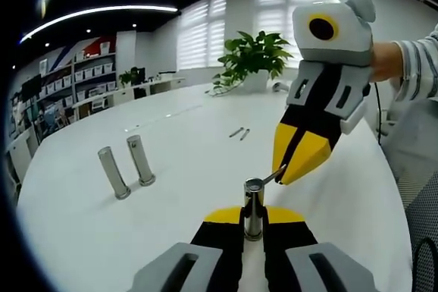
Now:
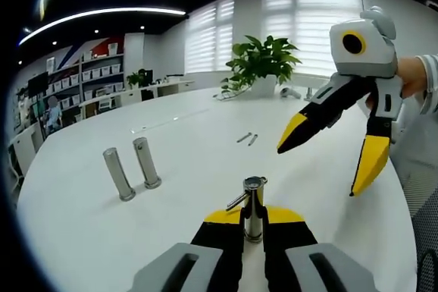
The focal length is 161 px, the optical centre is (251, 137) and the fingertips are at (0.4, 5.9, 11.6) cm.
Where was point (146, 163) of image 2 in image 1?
[140, 161]
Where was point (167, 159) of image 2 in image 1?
[161, 156]
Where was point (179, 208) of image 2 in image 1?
[174, 204]
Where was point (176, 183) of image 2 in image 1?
[171, 179]
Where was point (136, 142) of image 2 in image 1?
[129, 140]
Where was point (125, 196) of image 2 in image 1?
[120, 194]
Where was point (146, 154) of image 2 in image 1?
[140, 152]
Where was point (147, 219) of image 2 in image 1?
[142, 216]
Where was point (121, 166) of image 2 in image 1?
[115, 165]
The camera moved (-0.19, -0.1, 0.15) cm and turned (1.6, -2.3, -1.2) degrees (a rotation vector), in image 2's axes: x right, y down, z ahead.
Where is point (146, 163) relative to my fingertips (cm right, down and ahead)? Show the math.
Same point in image 1: (140, 161)
Lens distortion: too large to triangulate
Depth ≈ 16.4 cm
Right of the camera ≈ -12.8 cm
Down from the camera ≈ 3.2 cm
Offset = (right, down, depth) − fingertips = (-12.8, 3.2, 16.4) − (0.4, 5.9, 11.6) = (-13.2, -2.7, 4.8) cm
Between the fingers? no
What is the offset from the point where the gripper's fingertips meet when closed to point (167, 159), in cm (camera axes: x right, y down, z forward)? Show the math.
Same point in image 1: (161, 156)
Lens distortion: too large to triangulate
Depth ≈ 24.4 cm
Right of the camera ≈ -14.2 cm
Down from the camera ≈ 3.8 cm
Offset = (right, down, depth) − fingertips = (-14.2, 3.8, 24.4) − (0.4, 5.9, 11.6) = (-14.6, -2.1, 12.8) cm
Between the fingers? no
